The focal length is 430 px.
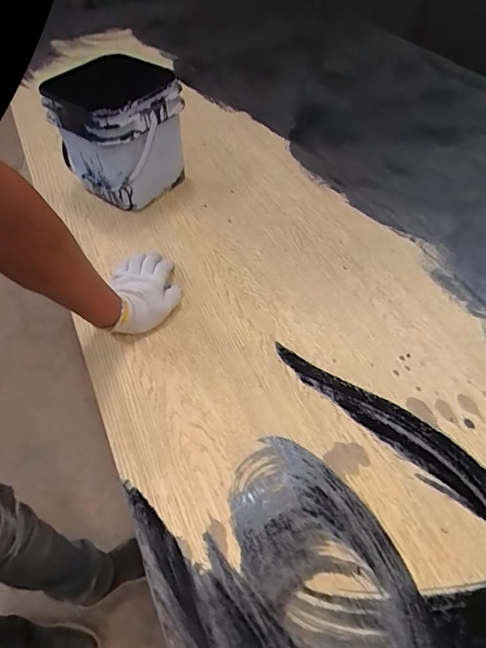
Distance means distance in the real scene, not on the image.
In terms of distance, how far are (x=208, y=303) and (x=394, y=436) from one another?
13.45 inches

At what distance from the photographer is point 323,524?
49.3cm

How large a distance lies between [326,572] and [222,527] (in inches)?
4.80

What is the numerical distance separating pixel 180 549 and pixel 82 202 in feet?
2.290

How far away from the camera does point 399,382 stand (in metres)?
0.602

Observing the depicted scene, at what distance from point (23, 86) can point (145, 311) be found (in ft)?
3.102

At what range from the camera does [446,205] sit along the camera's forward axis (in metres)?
0.863

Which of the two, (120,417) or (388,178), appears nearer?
(120,417)

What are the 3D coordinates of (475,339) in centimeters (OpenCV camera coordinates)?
(34.9, 2.4, 64.3)

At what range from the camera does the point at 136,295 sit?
65.1 cm

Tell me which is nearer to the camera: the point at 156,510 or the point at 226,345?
the point at 156,510

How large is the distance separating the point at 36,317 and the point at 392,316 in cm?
128.9

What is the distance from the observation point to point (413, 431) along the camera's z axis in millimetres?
560

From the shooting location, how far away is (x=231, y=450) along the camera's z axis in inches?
21.64

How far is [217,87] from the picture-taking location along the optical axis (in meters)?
1.193

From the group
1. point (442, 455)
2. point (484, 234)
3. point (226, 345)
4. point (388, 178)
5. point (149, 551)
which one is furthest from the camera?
point (388, 178)

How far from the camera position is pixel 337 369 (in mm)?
620

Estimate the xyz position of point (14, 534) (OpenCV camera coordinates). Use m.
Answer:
(-0.400, 0.368, 0.748)

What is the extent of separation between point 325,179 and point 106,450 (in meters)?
0.879

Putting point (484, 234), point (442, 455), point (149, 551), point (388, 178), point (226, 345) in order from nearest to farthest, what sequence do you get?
1. point (149, 551)
2. point (442, 455)
3. point (226, 345)
4. point (484, 234)
5. point (388, 178)

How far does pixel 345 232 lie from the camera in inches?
31.11

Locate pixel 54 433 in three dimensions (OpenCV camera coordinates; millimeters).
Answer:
(-546, 317, 1238)

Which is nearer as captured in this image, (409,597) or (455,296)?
(409,597)
